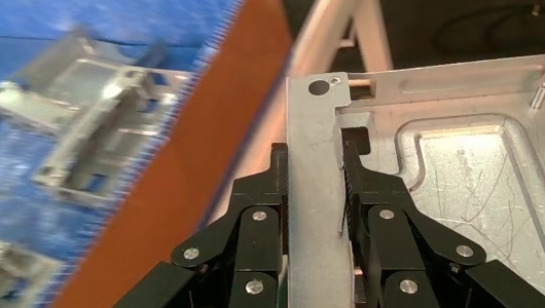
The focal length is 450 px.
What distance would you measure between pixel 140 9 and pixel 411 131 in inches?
11.05

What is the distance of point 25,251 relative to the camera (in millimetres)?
276

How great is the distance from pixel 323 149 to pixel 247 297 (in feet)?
0.265

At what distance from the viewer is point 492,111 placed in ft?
0.677

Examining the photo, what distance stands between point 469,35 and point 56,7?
42.64 inches

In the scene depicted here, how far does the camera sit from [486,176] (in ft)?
0.624

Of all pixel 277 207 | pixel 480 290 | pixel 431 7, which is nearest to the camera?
pixel 480 290

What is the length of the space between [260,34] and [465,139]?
0.145 meters

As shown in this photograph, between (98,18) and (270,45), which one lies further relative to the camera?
(98,18)

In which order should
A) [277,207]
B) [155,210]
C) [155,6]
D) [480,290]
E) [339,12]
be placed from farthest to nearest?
[339,12] → [155,6] → [155,210] → [277,207] → [480,290]

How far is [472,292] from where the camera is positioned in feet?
0.320

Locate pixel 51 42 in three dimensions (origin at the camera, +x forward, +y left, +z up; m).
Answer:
(0.457, 0.222, 0.113)

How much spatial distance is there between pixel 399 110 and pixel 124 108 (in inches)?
8.11

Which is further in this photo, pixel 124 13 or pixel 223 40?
pixel 124 13

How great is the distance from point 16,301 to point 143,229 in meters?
0.117

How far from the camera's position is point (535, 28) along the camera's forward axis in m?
1.134

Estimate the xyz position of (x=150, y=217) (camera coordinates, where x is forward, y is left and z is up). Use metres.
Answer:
(0.195, 0.052, -0.027)

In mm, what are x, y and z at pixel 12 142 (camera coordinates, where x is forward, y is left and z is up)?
(363, 207, 9)

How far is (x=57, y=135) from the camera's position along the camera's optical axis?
1.094ft

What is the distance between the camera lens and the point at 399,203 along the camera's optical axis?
0.407 feet

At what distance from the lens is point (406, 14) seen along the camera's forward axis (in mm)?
1352

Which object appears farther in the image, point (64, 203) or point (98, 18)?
point (98, 18)

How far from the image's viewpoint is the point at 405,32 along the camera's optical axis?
1.298 m
